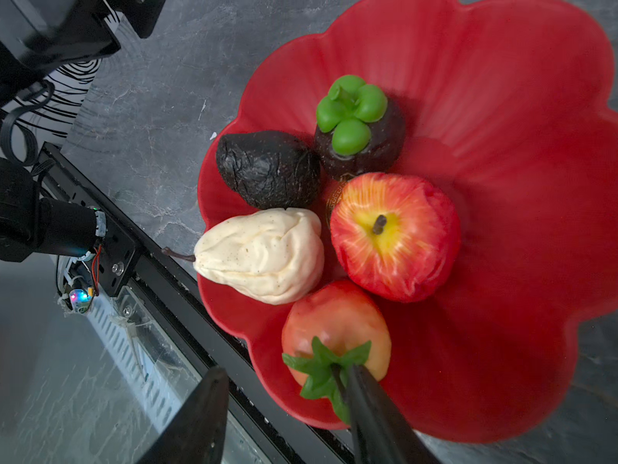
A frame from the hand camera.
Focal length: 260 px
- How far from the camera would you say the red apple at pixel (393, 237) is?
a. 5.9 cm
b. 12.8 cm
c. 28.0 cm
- b.
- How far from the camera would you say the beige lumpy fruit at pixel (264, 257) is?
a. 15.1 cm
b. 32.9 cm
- a.
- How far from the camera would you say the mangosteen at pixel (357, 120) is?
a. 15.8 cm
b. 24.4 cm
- a.
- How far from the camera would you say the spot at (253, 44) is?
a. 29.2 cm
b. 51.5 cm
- a.
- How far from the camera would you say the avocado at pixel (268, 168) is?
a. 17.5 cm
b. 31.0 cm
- a.
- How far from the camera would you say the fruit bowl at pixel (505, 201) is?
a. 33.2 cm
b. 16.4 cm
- b.
